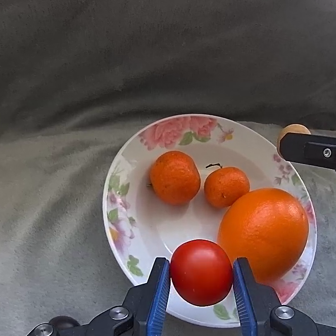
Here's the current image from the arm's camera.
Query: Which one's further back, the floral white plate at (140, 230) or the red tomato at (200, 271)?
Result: floral white plate
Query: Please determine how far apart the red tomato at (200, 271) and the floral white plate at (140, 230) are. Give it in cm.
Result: 7.9
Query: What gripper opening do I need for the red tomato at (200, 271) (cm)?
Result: 2.8
